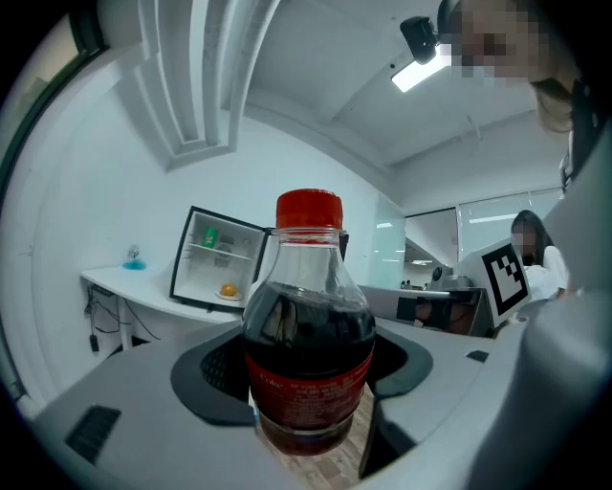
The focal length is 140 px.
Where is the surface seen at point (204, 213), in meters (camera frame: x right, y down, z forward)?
(-0.501, -0.157, 0.613)

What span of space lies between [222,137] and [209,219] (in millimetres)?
1078

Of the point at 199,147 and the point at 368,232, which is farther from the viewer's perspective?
the point at 368,232

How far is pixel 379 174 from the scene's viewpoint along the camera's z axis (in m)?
2.23

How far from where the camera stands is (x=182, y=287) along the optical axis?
61.7 centimetres

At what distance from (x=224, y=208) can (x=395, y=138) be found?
8.958 ft

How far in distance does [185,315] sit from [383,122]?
3.02m

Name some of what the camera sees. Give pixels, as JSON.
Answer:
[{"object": "bottle", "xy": [308, 345]}]

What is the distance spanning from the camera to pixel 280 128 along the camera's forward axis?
140.2 cm

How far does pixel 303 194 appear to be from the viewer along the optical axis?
0.269 ft

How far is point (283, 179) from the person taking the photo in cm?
135.2

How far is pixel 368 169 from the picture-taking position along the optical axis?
2.08 metres

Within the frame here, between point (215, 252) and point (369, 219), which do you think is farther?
point (369, 219)

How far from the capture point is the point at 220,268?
0.82m

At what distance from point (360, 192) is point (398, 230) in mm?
1025

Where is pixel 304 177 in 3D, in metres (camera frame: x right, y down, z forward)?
(-0.020, -0.737, 1.468)

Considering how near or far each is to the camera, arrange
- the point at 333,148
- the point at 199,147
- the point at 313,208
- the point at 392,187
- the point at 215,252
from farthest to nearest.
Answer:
1. the point at 392,187
2. the point at 333,148
3. the point at 199,147
4. the point at 215,252
5. the point at 313,208

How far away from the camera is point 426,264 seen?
9.549 ft
